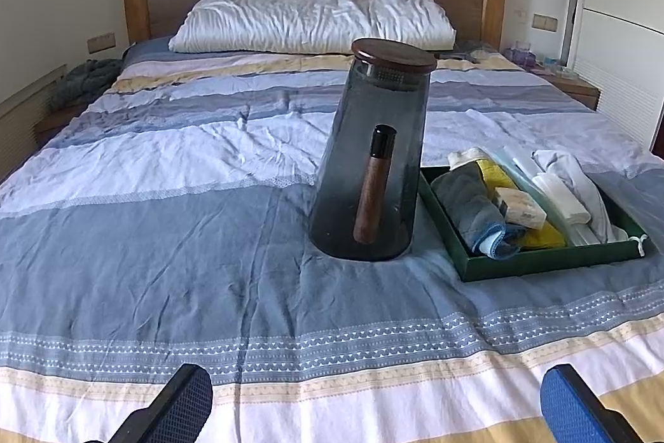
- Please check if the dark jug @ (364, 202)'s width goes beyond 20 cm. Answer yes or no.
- no
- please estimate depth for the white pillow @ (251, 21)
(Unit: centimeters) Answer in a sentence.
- Measured from the camera, the white pillow @ (251, 21) is 118.0 cm away.
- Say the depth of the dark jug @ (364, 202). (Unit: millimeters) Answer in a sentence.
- Measured from the camera, the dark jug @ (364, 202) is 367 mm away.
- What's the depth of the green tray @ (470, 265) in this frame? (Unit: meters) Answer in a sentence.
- The camera is separated from the green tray @ (470, 265) by 0.418 m.
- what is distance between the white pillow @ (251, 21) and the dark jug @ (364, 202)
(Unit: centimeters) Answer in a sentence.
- The dark jug @ (364, 202) lies at a distance from the white pillow @ (251, 21) of about 121.7 cm.
